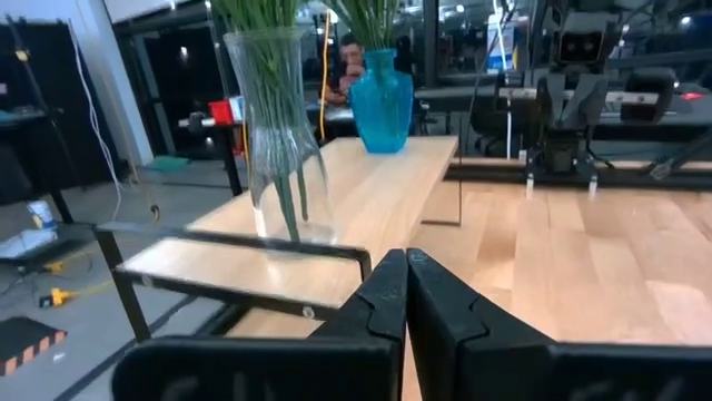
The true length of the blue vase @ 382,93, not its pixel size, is 13 centimetres.
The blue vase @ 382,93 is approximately 8 centimetres in width.
